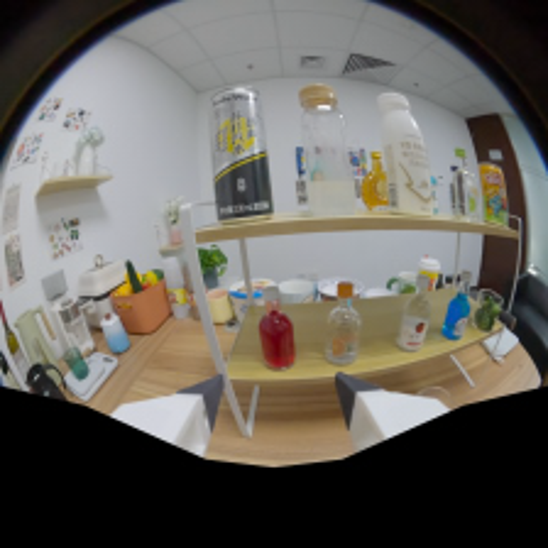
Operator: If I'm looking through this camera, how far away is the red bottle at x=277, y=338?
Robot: about 22.1 cm
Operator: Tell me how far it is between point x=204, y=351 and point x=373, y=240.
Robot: about 190.1 cm
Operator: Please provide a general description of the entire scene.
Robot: A wide-angle view shows a white-walled room with a wooden countertop, on which a two-tier rack holds a can and an assortment of bottles. To the left, kitchen items and an orange-brown container of produce stand on the counter, beneath a small wall shelf and some wall decorations. Two gripper jaws are visible at the lower part of the view.
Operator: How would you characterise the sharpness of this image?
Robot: The image is rather soft and low in resolution, so fine details and small lettering are difficult to discern.
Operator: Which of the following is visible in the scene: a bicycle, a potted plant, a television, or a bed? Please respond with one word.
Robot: Plant
